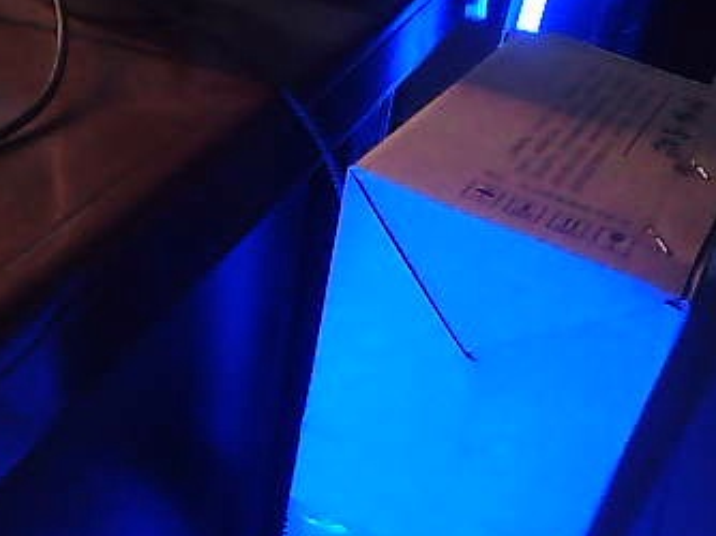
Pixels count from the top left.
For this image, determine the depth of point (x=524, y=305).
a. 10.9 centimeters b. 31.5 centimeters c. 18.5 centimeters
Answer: b.
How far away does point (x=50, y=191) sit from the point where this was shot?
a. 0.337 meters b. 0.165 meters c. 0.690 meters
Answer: a.
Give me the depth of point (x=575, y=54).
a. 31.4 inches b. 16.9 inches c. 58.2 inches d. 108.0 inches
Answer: b.
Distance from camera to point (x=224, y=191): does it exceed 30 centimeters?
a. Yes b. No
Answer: a.
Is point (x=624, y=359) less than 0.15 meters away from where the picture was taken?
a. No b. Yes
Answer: a.
